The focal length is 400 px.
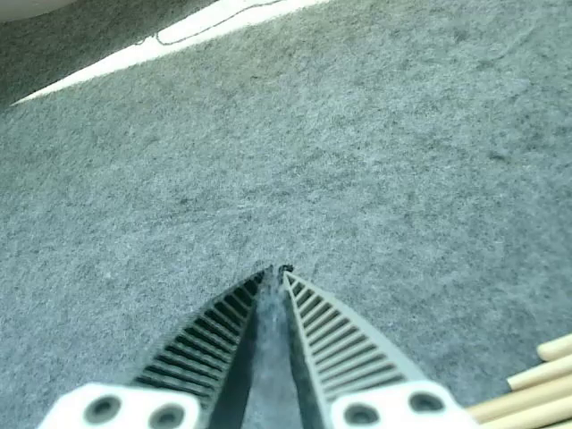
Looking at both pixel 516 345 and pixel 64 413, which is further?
pixel 516 345

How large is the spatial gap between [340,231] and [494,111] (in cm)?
8.9

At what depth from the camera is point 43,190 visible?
304 mm

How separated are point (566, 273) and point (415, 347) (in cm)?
6.1

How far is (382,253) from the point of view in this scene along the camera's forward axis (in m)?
0.179

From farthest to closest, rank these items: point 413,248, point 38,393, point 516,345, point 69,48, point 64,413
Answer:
point 69,48 > point 38,393 > point 413,248 > point 516,345 > point 64,413

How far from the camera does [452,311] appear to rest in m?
0.158

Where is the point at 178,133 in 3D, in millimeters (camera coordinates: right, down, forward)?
(-72, -54, 271)

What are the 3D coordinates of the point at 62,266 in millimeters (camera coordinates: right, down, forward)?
(-143, 34, 259)

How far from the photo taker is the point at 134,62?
0.334m

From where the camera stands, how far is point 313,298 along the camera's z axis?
0.376 feet

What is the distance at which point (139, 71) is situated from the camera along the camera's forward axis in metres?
0.324

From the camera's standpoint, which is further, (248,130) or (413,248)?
(248,130)

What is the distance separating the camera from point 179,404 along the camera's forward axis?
0.070 meters

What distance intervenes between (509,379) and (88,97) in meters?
0.349

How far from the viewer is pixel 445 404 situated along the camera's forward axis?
0.071m

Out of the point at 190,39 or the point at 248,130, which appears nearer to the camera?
the point at 248,130

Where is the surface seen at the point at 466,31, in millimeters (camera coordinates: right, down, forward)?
(95, -96, 212)

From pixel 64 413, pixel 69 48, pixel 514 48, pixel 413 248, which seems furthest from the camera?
pixel 69 48

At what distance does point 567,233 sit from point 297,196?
0.117m

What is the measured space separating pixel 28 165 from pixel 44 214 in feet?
0.217

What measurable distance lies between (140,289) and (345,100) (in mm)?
155

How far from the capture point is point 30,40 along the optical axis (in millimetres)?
435
